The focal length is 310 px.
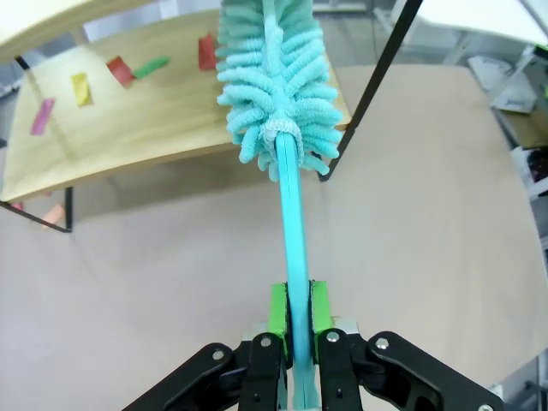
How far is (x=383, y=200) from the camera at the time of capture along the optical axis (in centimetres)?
44.3

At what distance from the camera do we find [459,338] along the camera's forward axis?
1.290 ft

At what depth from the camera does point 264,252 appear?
0.415 metres

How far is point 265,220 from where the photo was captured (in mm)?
426

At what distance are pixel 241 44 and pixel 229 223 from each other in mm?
302

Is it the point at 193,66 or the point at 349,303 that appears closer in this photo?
the point at 193,66

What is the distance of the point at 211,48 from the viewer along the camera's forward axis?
1.008 feet

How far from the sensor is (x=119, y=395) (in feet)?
1.143

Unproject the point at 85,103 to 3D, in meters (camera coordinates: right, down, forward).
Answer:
(-0.214, -0.119, 0.284)

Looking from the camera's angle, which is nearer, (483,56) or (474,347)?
(474,347)

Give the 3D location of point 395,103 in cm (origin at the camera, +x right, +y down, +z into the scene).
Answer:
(20.2, -18.7, 49.3)

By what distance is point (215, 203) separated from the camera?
1.407ft

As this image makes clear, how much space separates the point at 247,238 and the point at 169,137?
188 mm

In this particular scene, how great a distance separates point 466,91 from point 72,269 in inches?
30.44

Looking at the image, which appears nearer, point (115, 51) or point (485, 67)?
point (115, 51)

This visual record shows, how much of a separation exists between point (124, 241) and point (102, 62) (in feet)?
0.808

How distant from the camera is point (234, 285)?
40.1 centimetres

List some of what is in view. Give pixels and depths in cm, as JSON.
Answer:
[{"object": "shelf", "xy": [128, 137], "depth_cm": 27.5}, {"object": "teal fluffy duster", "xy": [278, 78], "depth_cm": 14.1}]
